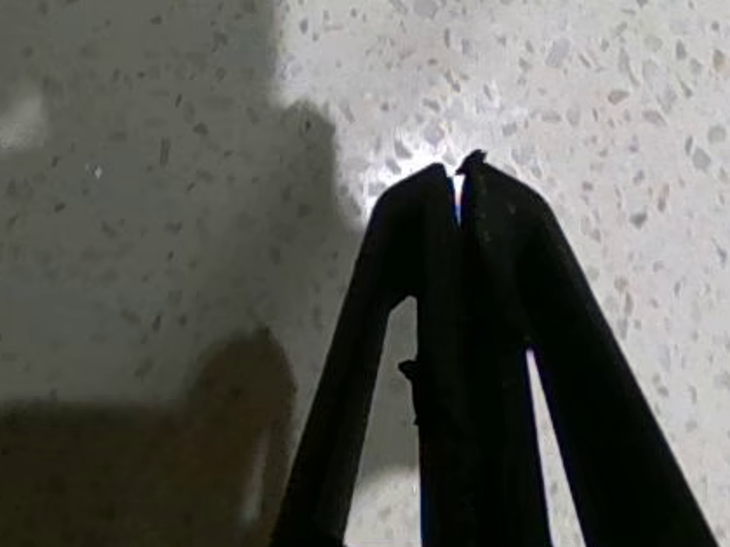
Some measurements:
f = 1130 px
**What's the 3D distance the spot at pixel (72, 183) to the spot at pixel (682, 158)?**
Approximately 136 millimetres.

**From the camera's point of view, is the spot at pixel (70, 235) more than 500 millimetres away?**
No.

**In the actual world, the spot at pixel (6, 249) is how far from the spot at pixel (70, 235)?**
That's roughly 14 millimetres.

